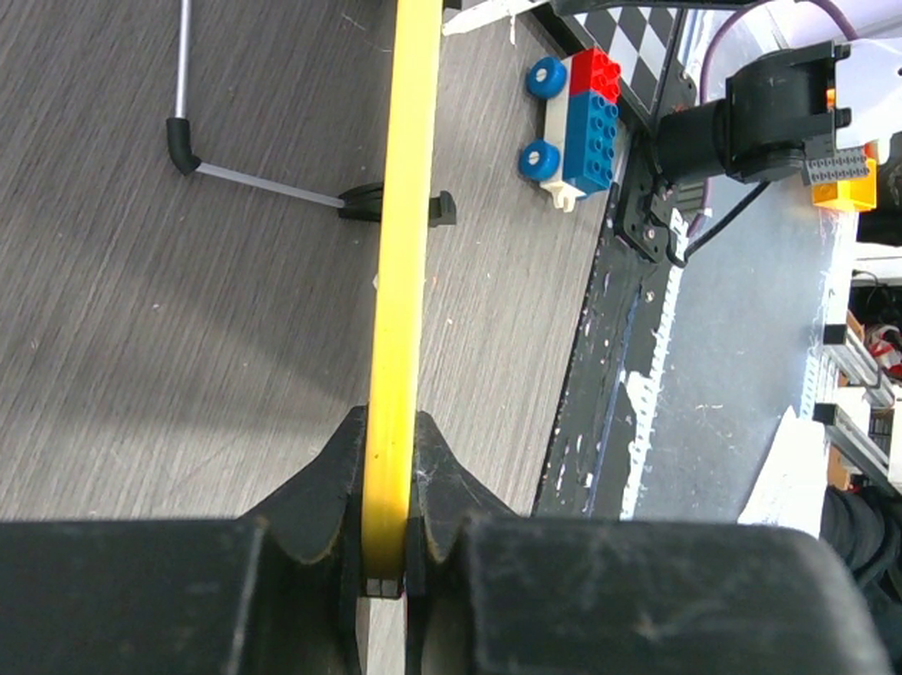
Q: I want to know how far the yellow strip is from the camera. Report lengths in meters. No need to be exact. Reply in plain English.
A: The estimated depth of the yellow strip from the camera is 0.09 m.
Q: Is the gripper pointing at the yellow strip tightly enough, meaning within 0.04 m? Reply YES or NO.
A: NO
